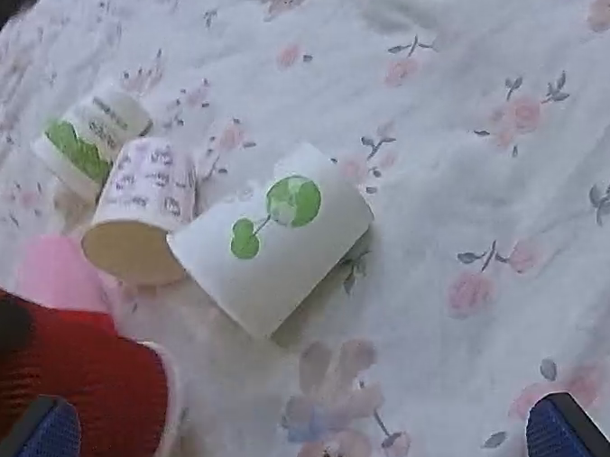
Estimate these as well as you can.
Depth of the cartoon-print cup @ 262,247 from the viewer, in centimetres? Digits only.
24.1
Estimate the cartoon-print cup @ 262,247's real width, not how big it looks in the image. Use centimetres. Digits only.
5.4
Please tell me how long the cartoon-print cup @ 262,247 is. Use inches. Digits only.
3.1
